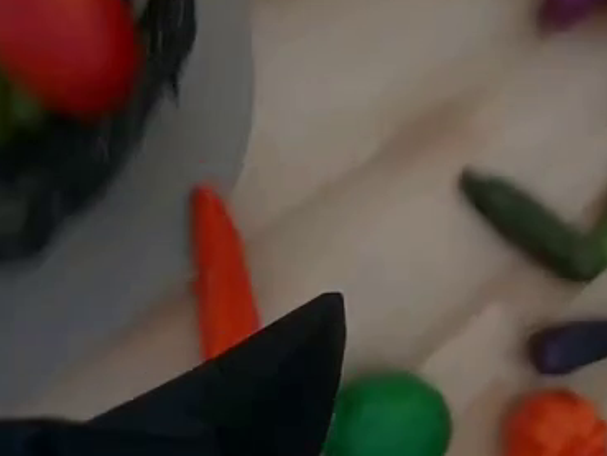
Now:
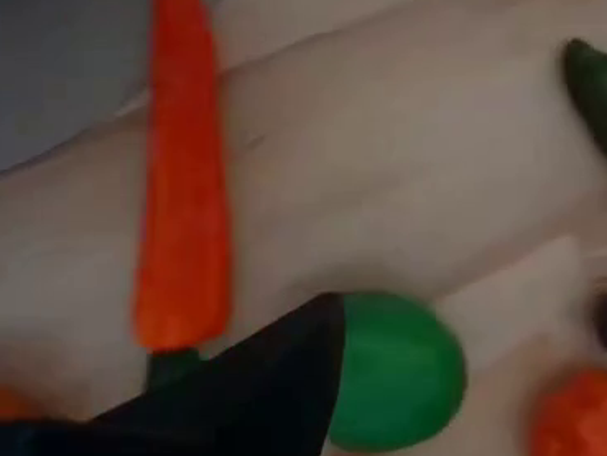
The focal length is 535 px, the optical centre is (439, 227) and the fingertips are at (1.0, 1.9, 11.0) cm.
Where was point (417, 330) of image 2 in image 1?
[406, 391]
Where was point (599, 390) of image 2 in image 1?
[543, 406]
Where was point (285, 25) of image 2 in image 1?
[278, 202]
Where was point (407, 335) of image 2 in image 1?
[399, 396]
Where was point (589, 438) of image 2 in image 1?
[544, 441]
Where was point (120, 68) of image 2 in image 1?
[172, 258]
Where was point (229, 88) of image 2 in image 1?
[247, 254]
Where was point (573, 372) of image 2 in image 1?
[524, 400]
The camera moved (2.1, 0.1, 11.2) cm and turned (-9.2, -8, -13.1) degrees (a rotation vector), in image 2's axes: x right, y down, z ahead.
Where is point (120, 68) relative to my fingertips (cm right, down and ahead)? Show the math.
In image 1: (172, 258)
Lens distortion: small
With the camera's turn undone = (172, 258) rotated by (9.2, 8, 13.1) degrees = (266, 123)
Shift in x = 266 - 120 = 146 px
Pixels from centre = 266 - 439 = -173 px
Depth = (focal length * move right - pixels from centre * move ahead) / shift = (535 * 2.1 - (-173) * 11.2) / 146 = (1123.5 - (-1937.6)) / 146 = 3061.1 / 146 = 21.0 cm
Right of the camera: about -12.7 cm
Down from the camera: about -6.3 cm
From the fingertips = (right, down, depth) - fingertips = (-12.7, -6.3, 21.0) - (1.0, 1.9, 11.0) = (-13.7, -8.2, 10.0) cm
Between the fingers? no
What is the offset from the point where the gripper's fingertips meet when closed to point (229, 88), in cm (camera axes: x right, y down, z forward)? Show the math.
In image 1: (247, 254)
Lens distortion: small
With the camera's turn undone = (247, 254) rotated by (9.2, 8, 13.1) degrees = (334, 134)
Shift in x = 334 - 229 = 105 px
Pixels from centre = 334 - 439 = -105 px
Depth = (focal length * move right - pixels from centre * move ahead) / shift = (535 * 2.1 - (-105) * 11.2) / 105 = (1123.5 - (-1176)) / 105 = 2299.5 / 105 = 21.9 cm
Right of the camera = (x - centre x) * depth / focal length = (229 - 439) * 21.9 / 535 = -8.6 cm
Down from the camera = (y - centre y) * depth / focal length = (88 - 227) * 21.9 / 535 = -5.7 cm
From the fingertips = (right, down, depth) - fingertips = (-8.6, -5.7, 21.9) - (1.0, 1.9, 11.0) = (-9.6, -7.6, 10.9) cm
Between the fingers? no
